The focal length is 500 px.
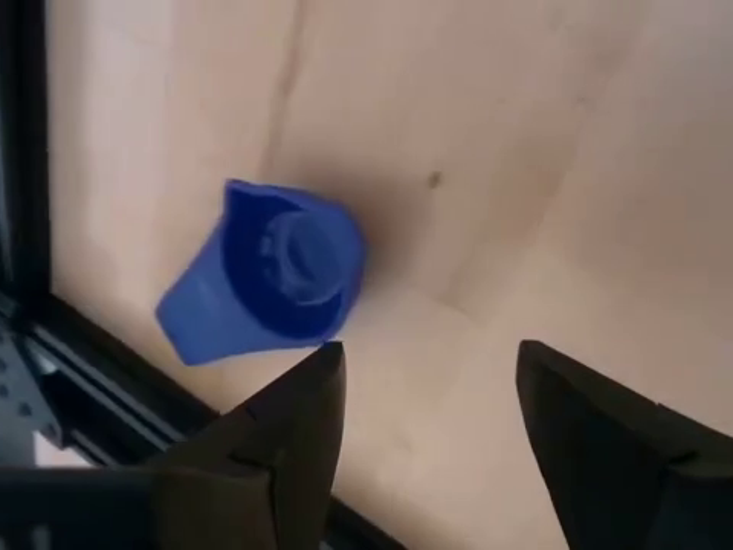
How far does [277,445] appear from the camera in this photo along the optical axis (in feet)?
0.205

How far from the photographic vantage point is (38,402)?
26.6 cm

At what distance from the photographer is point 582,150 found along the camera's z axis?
0.127 metres

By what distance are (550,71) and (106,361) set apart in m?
0.236

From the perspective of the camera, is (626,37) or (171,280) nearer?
(626,37)

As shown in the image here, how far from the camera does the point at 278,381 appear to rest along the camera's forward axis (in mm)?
83

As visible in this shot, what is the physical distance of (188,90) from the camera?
0.611 feet

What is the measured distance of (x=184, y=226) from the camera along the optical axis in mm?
210

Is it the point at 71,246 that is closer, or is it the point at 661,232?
the point at 661,232

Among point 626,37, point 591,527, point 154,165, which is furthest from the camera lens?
point 154,165

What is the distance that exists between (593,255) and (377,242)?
0.068m

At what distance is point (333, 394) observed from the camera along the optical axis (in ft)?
0.283

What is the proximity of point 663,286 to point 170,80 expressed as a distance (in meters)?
0.181

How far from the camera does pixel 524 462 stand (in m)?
0.165

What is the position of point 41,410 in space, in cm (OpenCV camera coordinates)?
(-17.1, 7.1, 26.8)

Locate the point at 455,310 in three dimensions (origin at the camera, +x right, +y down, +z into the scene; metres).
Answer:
(0.029, 0.012, 0.160)

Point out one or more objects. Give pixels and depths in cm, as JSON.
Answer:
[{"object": "single blue cup", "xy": [269, 278], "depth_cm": 18.5}]

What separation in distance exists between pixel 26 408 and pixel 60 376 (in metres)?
0.041
